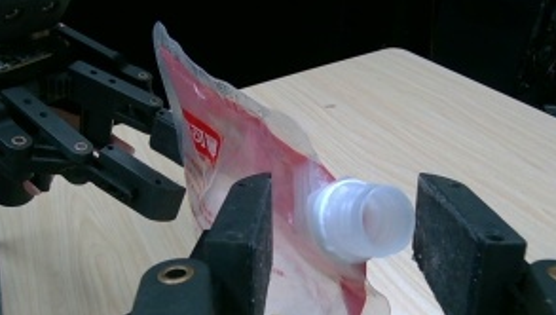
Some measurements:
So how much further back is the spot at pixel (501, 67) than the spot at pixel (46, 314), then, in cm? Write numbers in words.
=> One hundred thirteen centimetres
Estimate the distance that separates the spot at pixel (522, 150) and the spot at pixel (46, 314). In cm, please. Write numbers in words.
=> Forty-eight centimetres
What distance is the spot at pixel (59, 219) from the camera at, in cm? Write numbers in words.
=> Thirty-nine centimetres
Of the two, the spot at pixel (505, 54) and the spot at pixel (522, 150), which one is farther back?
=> The spot at pixel (505, 54)
